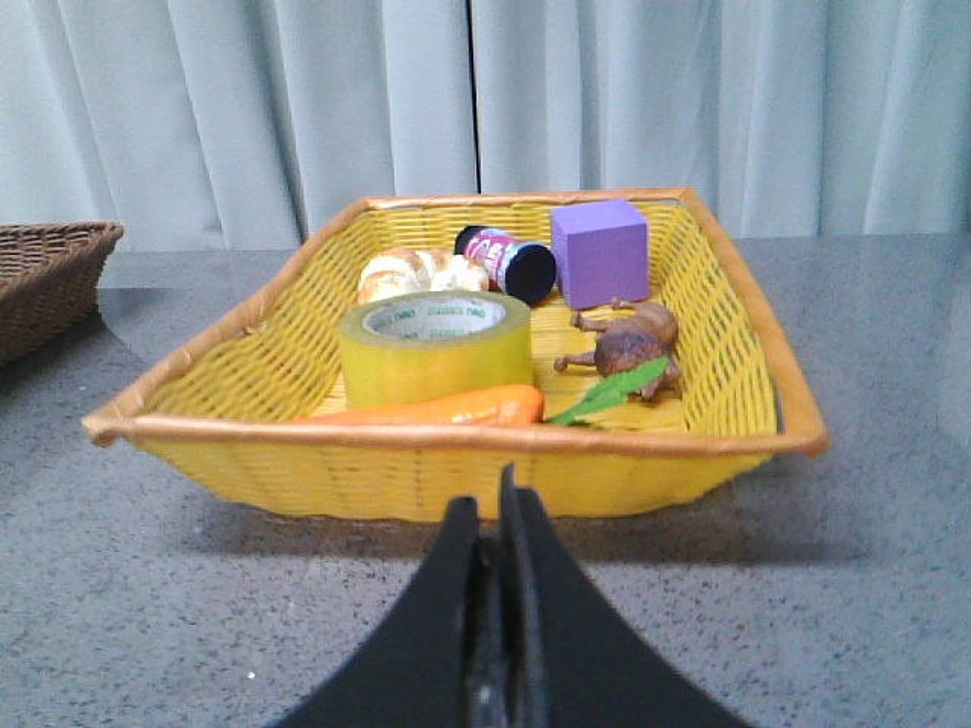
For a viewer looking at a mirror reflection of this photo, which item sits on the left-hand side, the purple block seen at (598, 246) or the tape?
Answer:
the purple block
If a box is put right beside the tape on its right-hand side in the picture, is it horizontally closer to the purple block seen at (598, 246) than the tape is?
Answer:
yes
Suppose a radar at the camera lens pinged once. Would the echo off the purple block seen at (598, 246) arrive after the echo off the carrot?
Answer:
yes
